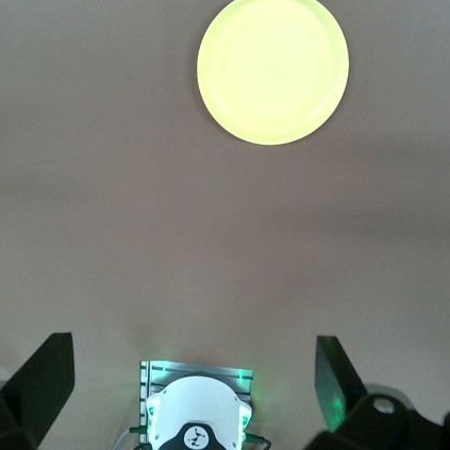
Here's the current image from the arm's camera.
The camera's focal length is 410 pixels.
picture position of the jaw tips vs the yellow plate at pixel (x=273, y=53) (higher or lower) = lower
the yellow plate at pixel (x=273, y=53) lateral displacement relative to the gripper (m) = right: 0.074
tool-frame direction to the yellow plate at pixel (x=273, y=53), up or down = up
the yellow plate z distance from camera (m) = 0.509
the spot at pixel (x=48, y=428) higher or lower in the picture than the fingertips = lower
